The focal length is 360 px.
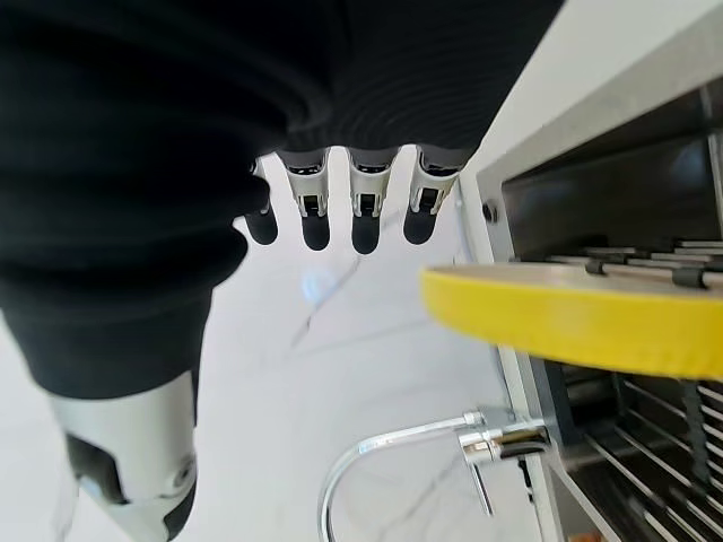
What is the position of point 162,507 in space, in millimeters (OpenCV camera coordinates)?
(-39, 47, 77)

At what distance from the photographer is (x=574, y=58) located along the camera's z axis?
0.248m

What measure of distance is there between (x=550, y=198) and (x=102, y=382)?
0.380m

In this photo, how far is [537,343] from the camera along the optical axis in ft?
0.491

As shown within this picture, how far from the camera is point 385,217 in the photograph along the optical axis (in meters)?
0.540

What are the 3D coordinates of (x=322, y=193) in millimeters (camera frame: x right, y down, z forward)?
(-10, -43, 160)

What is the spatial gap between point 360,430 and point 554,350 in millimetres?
512

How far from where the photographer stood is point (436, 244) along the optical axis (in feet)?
1.766

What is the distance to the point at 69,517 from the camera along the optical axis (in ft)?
1.913

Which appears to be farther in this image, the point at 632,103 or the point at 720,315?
the point at 632,103

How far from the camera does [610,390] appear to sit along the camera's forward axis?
1.236 feet

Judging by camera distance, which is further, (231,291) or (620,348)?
(231,291)

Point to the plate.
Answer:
(586, 316)

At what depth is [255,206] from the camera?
2.58 inches

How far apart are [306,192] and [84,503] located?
69.0cm

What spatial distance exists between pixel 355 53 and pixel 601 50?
25.8cm

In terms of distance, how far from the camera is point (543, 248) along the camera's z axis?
354 mm

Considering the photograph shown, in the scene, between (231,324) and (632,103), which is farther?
(231,324)
